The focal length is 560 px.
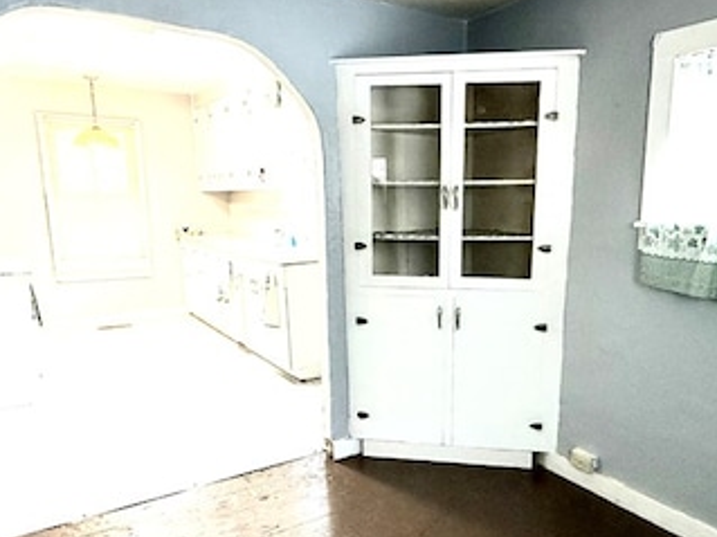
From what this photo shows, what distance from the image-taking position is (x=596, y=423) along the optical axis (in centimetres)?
248

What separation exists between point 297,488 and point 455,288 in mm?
1237

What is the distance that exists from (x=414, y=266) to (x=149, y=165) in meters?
4.67

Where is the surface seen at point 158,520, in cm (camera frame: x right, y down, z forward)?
(-84, 110, 249)

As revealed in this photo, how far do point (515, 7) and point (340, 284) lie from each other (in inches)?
66.3

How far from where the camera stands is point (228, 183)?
20.2 ft

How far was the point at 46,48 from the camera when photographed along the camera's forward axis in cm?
481

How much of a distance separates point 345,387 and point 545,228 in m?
1.34

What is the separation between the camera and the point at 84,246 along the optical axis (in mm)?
6499

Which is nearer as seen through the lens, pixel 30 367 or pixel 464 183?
pixel 464 183

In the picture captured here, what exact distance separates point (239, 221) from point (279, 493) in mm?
4584

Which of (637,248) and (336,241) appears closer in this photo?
(637,248)

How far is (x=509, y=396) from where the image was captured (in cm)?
273

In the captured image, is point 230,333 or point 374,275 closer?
point 374,275

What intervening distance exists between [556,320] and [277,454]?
1.66 m

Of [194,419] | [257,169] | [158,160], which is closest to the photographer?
[194,419]

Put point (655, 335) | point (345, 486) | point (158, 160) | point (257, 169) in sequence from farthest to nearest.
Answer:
point (158, 160) > point (257, 169) > point (345, 486) > point (655, 335)

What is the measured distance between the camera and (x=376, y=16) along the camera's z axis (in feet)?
9.75

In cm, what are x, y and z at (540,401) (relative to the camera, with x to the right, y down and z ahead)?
(93, 67, 269)

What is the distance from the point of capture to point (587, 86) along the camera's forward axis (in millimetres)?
2477

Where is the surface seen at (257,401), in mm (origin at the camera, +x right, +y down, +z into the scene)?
(-662, 930, 3931)

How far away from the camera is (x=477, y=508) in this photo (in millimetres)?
2419

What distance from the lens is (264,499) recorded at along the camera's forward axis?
2.61 meters
